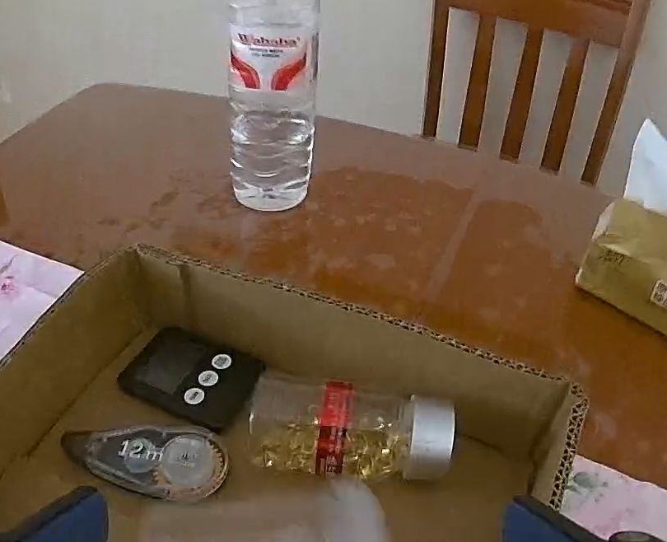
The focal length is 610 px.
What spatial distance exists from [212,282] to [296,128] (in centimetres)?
16.4

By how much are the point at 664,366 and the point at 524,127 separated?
0.815m

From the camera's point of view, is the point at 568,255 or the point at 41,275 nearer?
the point at 41,275

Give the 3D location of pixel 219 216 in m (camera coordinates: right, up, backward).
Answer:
(-0.087, 0.043, -0.468)

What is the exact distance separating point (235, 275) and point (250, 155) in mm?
165

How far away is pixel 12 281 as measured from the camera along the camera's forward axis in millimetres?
396

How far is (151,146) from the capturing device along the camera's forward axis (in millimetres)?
555

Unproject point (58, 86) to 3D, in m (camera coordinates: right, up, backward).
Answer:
(-0.768, 0.546, -1.573)

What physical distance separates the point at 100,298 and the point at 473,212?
0.299 m

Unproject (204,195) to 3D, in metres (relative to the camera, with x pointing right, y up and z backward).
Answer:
(-0.103, 0.062, -0.488)

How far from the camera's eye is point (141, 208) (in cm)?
47.5

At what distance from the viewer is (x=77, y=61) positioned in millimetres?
1491

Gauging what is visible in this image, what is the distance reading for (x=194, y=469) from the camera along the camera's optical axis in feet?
0.885

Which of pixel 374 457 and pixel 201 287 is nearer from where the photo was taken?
pixel 374 457

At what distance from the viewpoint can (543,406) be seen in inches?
10.58

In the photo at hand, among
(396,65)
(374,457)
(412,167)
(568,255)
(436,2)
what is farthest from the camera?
(396,65)

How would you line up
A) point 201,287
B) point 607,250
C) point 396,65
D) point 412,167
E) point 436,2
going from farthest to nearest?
point 396,65 → point 436,2 → point 412,167 → point 607,250 → point 201,287

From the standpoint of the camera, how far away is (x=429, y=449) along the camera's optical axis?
25.7 cm

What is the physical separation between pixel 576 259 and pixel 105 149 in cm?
42.7

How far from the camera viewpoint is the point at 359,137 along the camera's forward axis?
56.7cm

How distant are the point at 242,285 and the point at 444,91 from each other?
0.938m

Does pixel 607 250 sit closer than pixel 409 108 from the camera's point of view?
Yes

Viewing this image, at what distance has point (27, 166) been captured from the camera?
0.533 m
